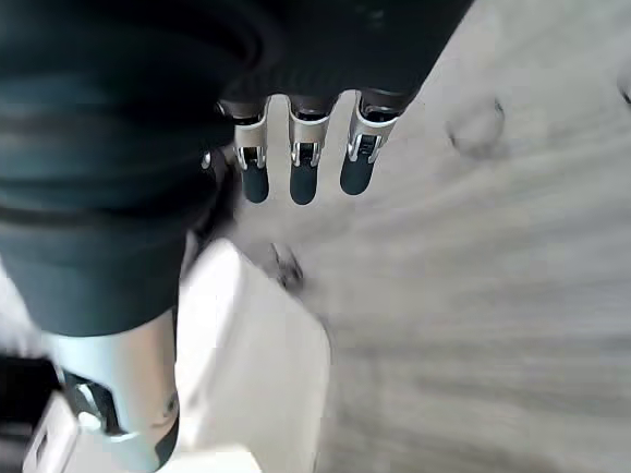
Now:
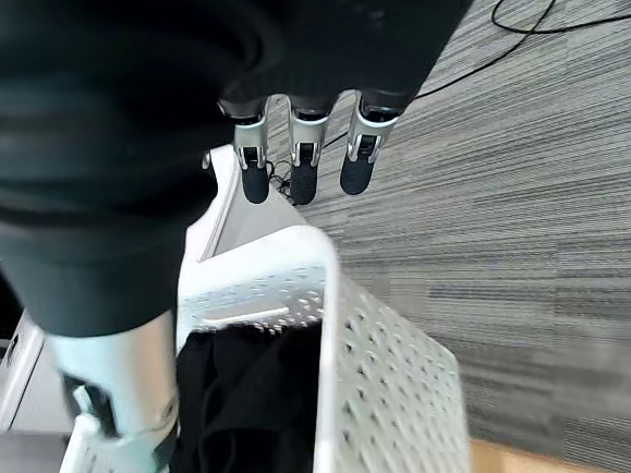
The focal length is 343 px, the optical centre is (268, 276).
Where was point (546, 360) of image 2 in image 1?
[505, 448]
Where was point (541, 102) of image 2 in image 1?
[485, 222]
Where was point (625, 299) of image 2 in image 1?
[561, 394]
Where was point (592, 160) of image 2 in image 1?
[527, 273]
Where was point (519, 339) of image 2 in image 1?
[483, 428]
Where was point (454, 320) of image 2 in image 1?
[431, 409]
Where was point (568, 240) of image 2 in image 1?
[514, 340]
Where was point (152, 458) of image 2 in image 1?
on the gripper
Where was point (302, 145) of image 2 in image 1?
on the gripper
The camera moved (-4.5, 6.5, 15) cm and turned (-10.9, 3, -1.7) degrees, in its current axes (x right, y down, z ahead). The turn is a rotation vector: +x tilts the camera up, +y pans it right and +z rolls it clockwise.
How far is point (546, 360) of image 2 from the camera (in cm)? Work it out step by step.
In image 1: (505, 448)
Lens distortion: small
Corrected for the turn = (505, 448) rotated by (10.9, -3, 1.7) degrees = (460, 374)
Shift in x = 460 - 546 = -86 px
Pixels from centre = 460 - 268 = 192 px
Depth = (focal length · move right - pixels from centre · move ahead) / shift = (343 · (-4.5) - 192 · 15) / (-86) = (-1543.5 - 2880) / (-86) = -4423.5 / (-86) = 51.4 cm
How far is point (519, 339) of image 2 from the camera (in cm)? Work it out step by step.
In image 1: (483, 428)
Lens distortion: small
Corrected for the turn = (483, 428) rotated by (10.9, -3, 1.7) degrees = (443, 357)
Shift in x = 443 - 519 = -76 px
Pixels from centre = 443 - 268 = 175 px
Depth = (focal length · move right - pixels from centre · move ahead) / shift = (343 · (-4.5) - 175 · 15) / (-76) = (-1543.5 - 2625) / (-76) = -4168.5 / (-76) = 54.8 cm
